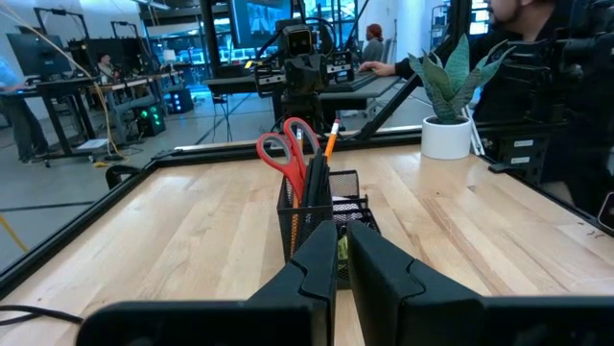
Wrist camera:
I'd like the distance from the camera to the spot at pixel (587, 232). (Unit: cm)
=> 38.2 cm
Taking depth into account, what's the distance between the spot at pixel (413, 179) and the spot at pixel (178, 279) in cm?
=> 41.7 cm
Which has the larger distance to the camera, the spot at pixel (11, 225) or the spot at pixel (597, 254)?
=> the spot at pixel (11, 225)
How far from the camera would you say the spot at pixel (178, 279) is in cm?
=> 36.8 cm
